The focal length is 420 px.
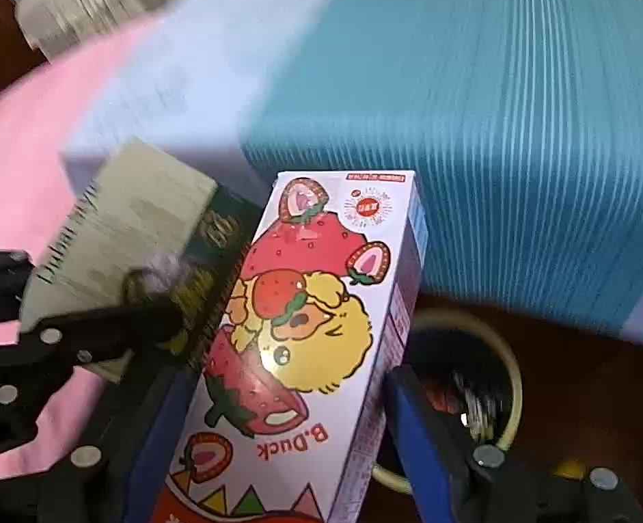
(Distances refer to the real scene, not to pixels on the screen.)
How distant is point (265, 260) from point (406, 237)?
0.045 meters

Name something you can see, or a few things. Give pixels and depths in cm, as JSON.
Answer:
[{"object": "dark floor", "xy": [619, 409], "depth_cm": 57.8}, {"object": "strawberry duck carton", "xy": [298, 361], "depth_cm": 11.1}, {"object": "round bin", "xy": [482, 381], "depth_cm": 60.4}, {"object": "white carton", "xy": [126, 238], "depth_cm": 14.5}]

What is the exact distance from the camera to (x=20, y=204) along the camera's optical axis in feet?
2.172

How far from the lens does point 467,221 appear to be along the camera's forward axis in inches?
7.62

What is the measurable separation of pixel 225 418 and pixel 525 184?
5.59 inches

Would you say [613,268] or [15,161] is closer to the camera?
[613,268]

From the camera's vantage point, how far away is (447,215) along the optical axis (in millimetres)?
197

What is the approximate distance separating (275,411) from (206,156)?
18.0cm

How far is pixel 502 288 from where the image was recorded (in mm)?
236

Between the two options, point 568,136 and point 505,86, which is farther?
point 505,86

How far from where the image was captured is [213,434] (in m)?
0.107

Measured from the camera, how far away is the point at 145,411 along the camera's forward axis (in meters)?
0.093

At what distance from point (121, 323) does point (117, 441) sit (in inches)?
2.39

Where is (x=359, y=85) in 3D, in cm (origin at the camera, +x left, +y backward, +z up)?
(-2.1, -20.6, 9.2)

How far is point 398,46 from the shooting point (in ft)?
0.689

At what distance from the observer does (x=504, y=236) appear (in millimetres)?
191

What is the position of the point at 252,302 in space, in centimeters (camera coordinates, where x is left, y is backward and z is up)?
(2.1, -12.6, -1.2)
